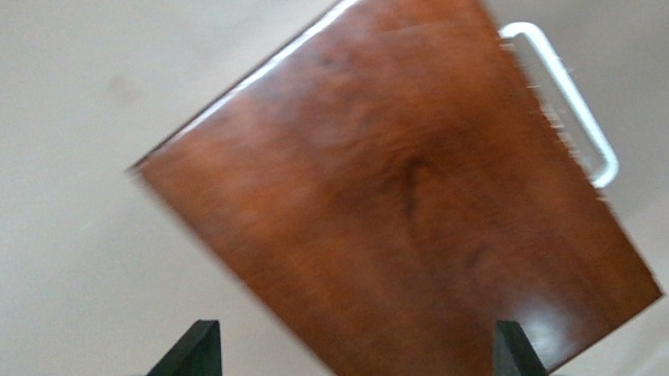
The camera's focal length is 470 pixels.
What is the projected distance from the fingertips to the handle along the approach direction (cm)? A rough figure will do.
24 cm.
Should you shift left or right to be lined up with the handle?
Right.
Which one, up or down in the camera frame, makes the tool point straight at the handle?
Up.
